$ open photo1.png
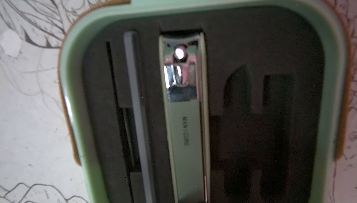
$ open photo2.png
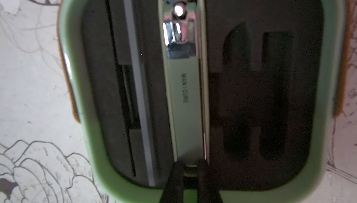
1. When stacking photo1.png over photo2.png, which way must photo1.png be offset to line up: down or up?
up
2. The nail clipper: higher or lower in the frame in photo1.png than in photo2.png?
lower
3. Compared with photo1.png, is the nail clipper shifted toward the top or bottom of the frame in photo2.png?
top
